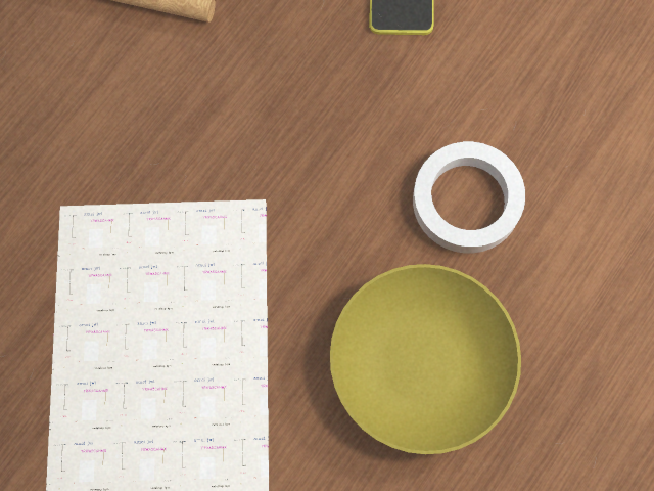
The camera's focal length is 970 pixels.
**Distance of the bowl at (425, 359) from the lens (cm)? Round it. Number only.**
94

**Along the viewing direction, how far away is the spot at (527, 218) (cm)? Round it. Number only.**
98

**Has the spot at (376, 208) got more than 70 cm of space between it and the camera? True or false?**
true

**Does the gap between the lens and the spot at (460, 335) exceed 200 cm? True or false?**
false

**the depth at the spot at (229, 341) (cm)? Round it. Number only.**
95

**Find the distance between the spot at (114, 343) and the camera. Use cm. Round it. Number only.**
95

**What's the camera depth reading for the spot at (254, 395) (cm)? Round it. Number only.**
93

